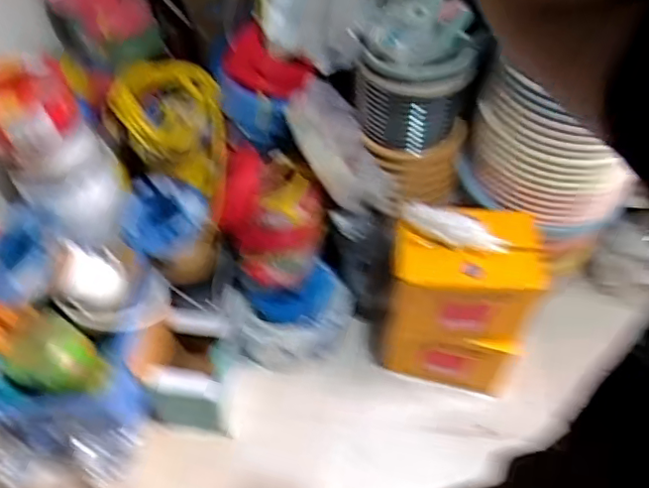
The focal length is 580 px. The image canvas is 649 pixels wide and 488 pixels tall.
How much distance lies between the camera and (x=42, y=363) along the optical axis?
1.17 m

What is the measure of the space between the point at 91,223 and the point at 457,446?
1060 millimetres

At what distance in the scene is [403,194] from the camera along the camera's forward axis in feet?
4.57

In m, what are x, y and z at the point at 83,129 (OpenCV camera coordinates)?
(-0.511, -0.243, 1.230)

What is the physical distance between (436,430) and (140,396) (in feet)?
2.46

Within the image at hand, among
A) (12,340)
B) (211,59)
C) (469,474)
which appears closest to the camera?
(12,340)

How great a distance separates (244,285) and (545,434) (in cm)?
86.1

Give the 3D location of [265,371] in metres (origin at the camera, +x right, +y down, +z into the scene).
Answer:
(-0.161, 0.346, 1.576)

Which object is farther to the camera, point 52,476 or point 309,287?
point 309,287

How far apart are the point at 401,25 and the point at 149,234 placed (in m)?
0.74

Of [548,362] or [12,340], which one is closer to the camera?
[12,340]

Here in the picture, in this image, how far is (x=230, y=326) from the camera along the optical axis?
57.57 inches

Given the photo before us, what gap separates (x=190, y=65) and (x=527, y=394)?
125.6 centimetres

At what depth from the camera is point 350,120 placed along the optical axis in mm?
1360

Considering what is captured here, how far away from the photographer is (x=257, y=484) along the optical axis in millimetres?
1434

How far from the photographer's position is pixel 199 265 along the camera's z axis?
4.846 ft

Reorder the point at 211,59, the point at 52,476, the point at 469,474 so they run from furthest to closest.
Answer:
the point at 211,59 > the point at 469,474 > the point at 52,476

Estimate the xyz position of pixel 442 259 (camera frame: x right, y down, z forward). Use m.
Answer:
(0.260, 0.034, 1.264)

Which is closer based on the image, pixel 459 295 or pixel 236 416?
pixel 459 295

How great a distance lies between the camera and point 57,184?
4.152 ft

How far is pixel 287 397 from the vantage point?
1.55 metres

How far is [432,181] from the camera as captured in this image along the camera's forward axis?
138.0cm

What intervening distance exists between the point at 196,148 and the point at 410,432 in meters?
0.96
